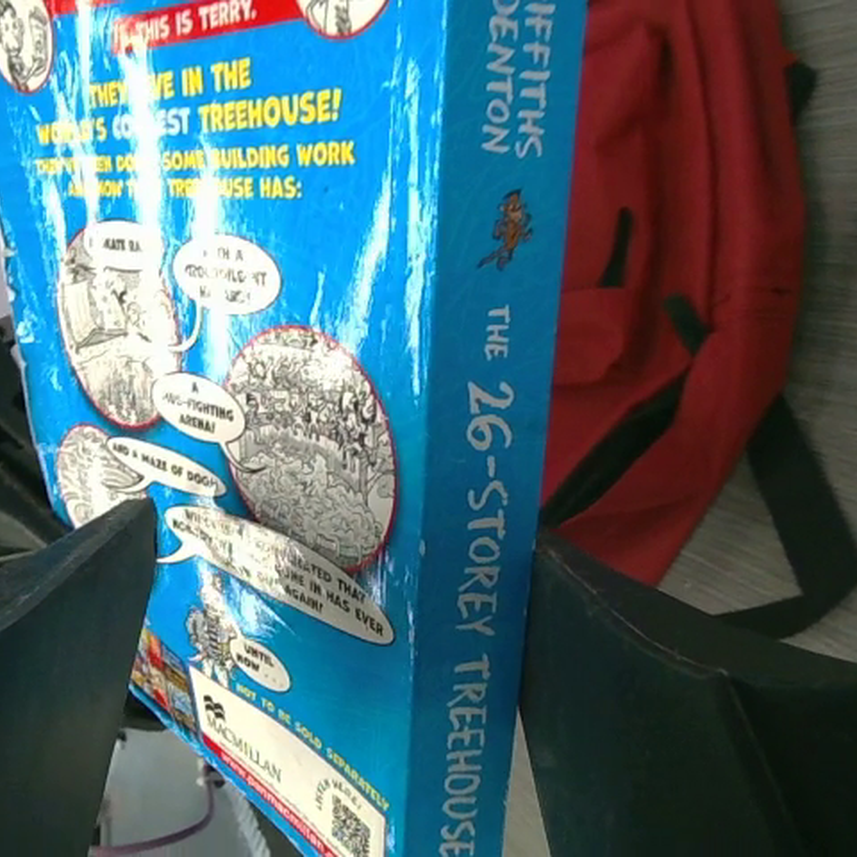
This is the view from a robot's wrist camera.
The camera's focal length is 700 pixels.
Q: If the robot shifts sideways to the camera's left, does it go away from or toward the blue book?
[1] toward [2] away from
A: [1]
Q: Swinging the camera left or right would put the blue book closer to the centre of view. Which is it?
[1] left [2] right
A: [1]
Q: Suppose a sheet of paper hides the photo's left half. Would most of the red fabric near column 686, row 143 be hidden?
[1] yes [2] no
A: [2]
